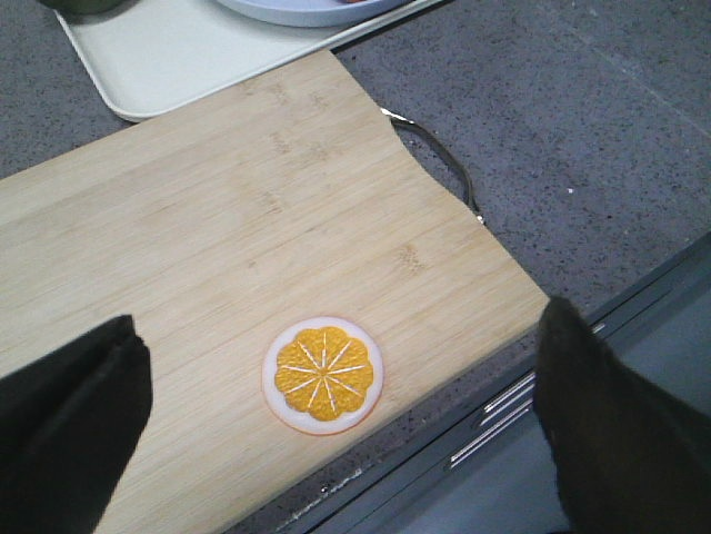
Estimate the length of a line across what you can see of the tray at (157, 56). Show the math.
Physical size ≈ 23.2 cm
Opposite edges: (87, 69), (400, 18)
Size in the image = √((400 - 87)² + (69 - 18)²) = 317 px
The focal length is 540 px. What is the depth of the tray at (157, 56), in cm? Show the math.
Distance from the camera = focal length · physical size / size in the image = 540 · 23.2 / 317 = 39.5 cm
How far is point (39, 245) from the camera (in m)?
0.31
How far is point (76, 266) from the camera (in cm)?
29.9
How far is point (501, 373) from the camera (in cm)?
28.3
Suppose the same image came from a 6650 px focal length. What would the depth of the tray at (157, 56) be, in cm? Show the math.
Distance from the camera = focal length · physical size / size in the image = 6650 · 23.2 / 317 = 486.7 cm
